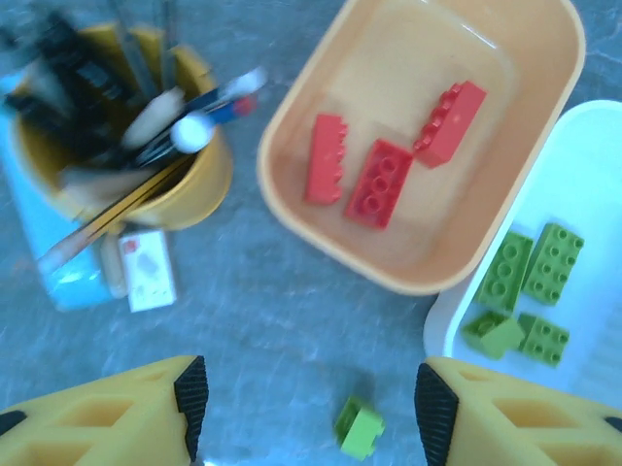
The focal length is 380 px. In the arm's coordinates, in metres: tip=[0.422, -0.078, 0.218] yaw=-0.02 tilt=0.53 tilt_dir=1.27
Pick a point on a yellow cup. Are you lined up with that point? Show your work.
Yellow cup: pixel (199, 180)
Where the gripper would land: (272, 293)
Offset right in the picture: about -0.042 m
Offset up in the picture: about 0.070 m
Picture right, in the arm's axes = (cos(yaw), sin(yaw)) = (cos(-0.02), sin(-0.02)) = (1.000, -0.020)
Picture up, in the arm's axes = (-sin(yaw), cos(yaw)) = (0.020, 1.000)
Move = offset right * picture right + offset up * picture up = -0.042 * (1.000, -0.020) + 0.070 * (0.020, 1.000) = (-0.041, 0.071) m
Target = tip + move = (0.422, -0.078) + (-0.041, 0.071) = (0.381, -0.007) m
Distance to move = sqrt((-0.041)^2 + 0.071^2) = 0.082 m
Lined up (within 0.02 m)? 0.082 >= 0.02, so no
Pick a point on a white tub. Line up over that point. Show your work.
White tub: pixel (593, 184)
Where the gripper would land: (272, 293)
Offset right in the picture: about 0.277 m
Offset up in the picture: about 0.086 m
Picture right, in the arm's axes = (cos(yaw), sin(yaw)) = (cos(-0.02), sin(-0.02)) = (1.000, -0.020)
Picture up, in the arm's axes = (-sin(yaw), cos(yaw)) = (0.020, 1.000)
Move = offset right * picture right + offset up * picture up = 0.277 * (1.000, -0.020) + 0.086 * (0.020, 1.000) = (0.279, 0.080) m
Target = tip + move = (0.422, -0.078) + (0.279, 0.080) = (0.701, 0.002) m
Distance to move = sqrt(0.279^2 + 0.080^2) = 0.290 m
Lined up to begin with (within 0.02 m)? 0.290 >= 0.02, so no
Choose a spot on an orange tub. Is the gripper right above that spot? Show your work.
Orange tub: pixel (408, 58)
Where the gripper would land: (272, 293)
Offset right in the picture: about 0.114 m
Offset up in the picture: about 0.190 m
Picture right, in the arm's axes = (cos(yaw), sin(yaw)) = (cos(-0.02), sin(-0.02)) = (1.000, -0.020)
Picture up, in the arm's axes = (-sin(yaw), cos(yaw)) = (0.020, 1.000)
Move = offset right * picture right + offset up * picture up = 0.114 * (1.000, -0.020) + 0.190 * (0.020, 1.000) = (0.118, 0.188) m
Target = tip + move = (0.422, -0.078) + (0.118, 0.188) = (0.540, 0.110) m
Distance to move = sqrt(0.118^2 + 0.188^2) = 0.222 m
Lined up (within 0.02 m)? 0.222 >= 0.02, so no
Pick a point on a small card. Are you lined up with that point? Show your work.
Small card: pixel (148, 270)
Where the gripper would land: (272, 293)
Offset right in the picture: about -0.090 m
Offset up in the picture: about 0.020 m
Picture right, in the arm's axes = (cos(yaw), sin(yaw)) = (cos(-0.02), sin(-0.02)) = (1.000, -0.020)
Picture up, in the arm's axes = (-sin(yaw), cos(yaw)) = (0.020, 1.000)
Move = offset right * picture right + offset up * picture up = -0.090 * (1.000, -0.020) + 0.020 * (0.020, 1.000) = (-0.090, 0.022) m
Target = tip + move = (0.422, -0.078) + (-0.090, 0.022) = (0.332, -0.056) m
Distance to move = sqrt((-0.090)^2 + 0.022^2) = 0.093 m
Lined up (within 0.02 m)? 0.093 >= 0.02, so no
